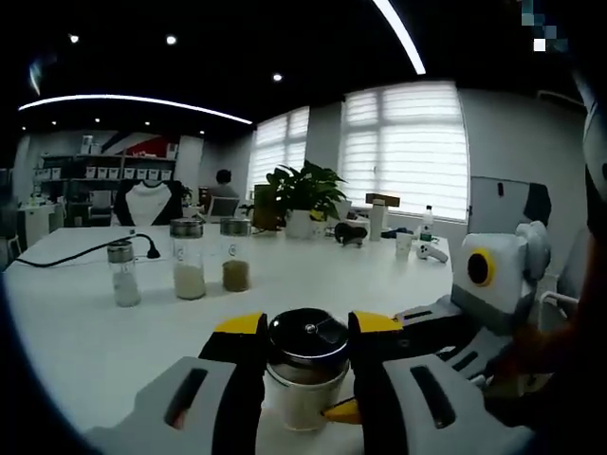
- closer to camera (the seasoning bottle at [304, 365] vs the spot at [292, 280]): the seasoning bottle at [304, 365]
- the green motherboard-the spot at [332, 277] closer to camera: not in frame
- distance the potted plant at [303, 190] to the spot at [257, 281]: 0.580 m
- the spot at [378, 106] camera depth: 2.221 m
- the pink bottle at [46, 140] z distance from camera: not in this picture
